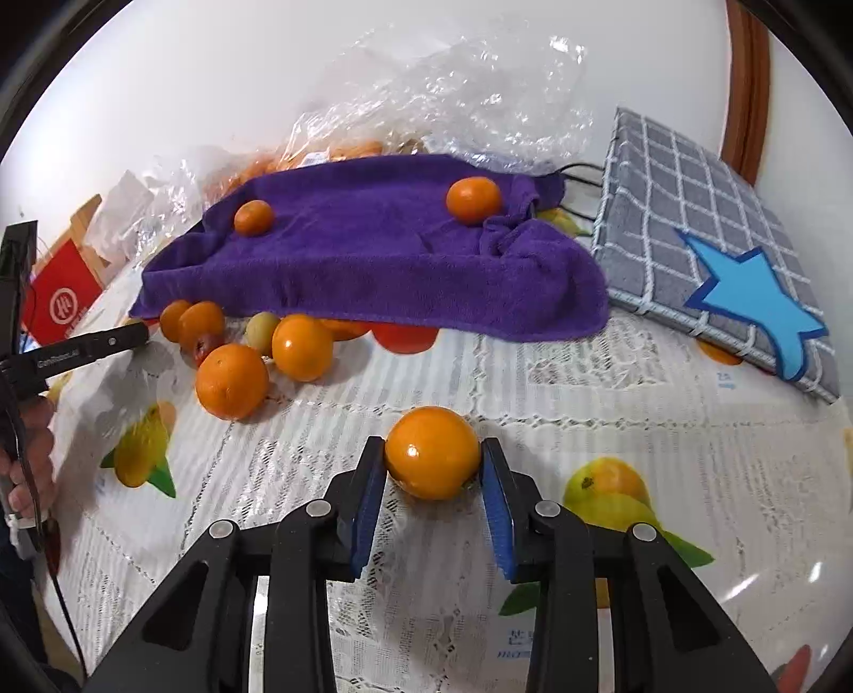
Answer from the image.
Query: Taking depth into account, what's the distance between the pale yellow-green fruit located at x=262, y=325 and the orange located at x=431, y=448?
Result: 122 mm
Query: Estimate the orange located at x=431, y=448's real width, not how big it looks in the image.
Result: 31 mm
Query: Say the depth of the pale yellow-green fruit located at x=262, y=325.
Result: 164 mm
